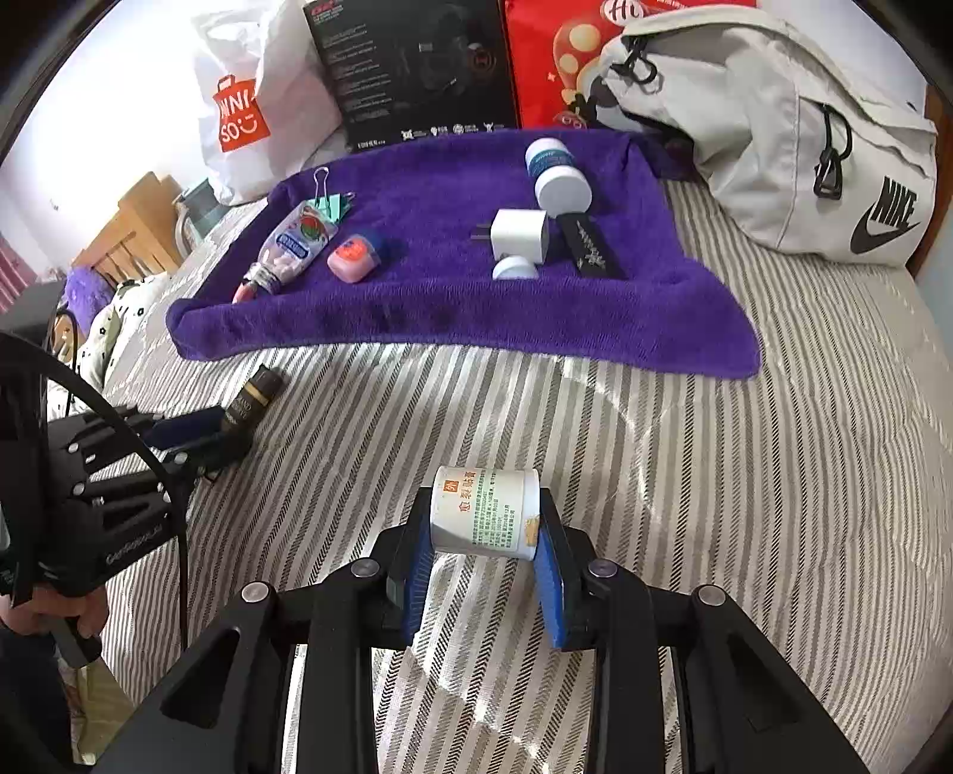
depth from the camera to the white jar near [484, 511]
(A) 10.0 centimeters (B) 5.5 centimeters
A
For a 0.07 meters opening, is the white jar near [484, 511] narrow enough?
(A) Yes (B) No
A
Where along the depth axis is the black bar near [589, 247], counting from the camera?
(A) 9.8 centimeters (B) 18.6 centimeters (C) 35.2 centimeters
B
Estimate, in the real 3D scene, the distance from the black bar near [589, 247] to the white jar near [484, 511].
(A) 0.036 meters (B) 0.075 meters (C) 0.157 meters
C
